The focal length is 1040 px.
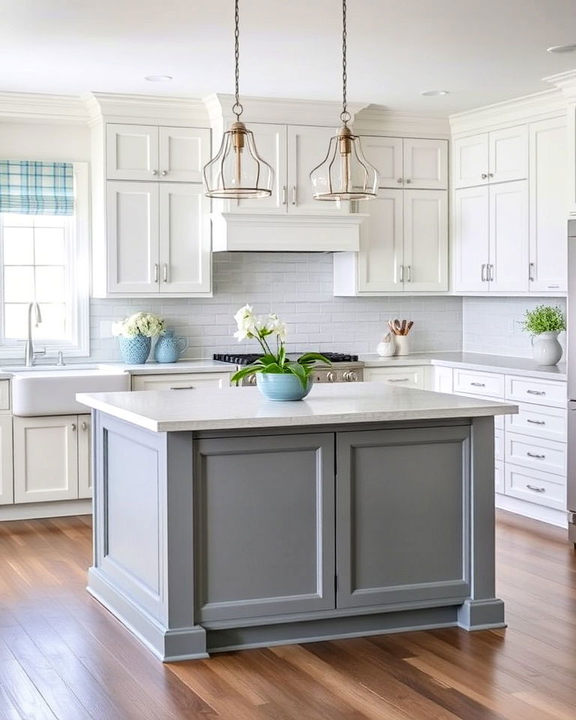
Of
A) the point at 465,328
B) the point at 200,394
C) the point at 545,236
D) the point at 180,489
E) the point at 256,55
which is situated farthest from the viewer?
the point at 465,328

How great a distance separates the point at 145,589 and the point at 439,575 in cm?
116

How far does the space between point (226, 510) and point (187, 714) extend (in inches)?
32.2

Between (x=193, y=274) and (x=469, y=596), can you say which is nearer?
(x=469, y=596)

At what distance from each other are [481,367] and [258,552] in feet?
10.1

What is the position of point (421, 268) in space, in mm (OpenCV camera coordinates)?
(938, -642, 7328)

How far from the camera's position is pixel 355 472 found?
4012 millimetres

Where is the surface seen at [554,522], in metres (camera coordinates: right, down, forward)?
(1.55, 0.94, 6.03)

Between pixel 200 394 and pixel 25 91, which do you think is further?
pixel 25 91

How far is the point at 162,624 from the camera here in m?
3.82

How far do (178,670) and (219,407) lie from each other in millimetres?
990

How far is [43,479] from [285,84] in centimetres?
276

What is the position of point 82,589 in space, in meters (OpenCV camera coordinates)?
(-0.93, 1.04, 4.70)

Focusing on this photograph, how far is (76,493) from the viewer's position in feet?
20.7

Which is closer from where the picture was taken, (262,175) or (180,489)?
(180,489)

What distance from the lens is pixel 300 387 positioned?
14.0ft

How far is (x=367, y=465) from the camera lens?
4031 mm

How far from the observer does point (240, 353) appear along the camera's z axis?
284 inches

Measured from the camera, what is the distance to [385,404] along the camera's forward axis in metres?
4.15

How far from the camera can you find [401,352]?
7.41 meters

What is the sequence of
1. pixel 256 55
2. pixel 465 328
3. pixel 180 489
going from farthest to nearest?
pixel 465 328 > pixel 256 55 > pixel 180 489

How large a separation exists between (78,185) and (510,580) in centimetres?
380

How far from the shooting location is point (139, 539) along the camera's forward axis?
4.09 meters
